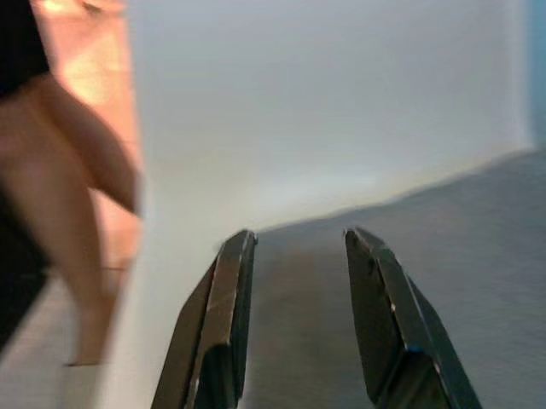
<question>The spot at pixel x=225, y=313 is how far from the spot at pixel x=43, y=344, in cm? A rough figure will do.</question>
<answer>98 centimeters</answer>
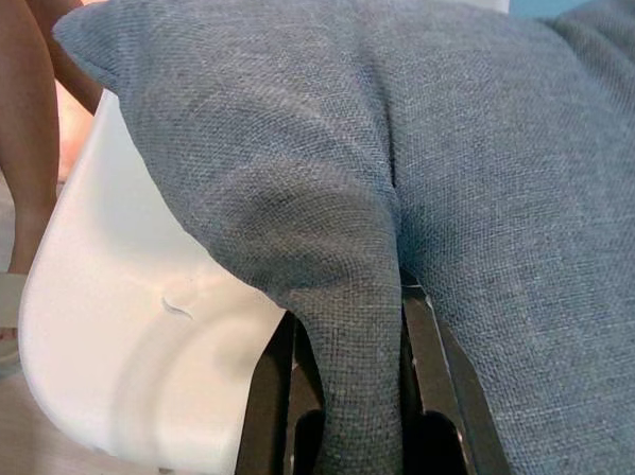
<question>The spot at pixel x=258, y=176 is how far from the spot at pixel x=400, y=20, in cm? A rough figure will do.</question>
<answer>8 centimeters</answer>
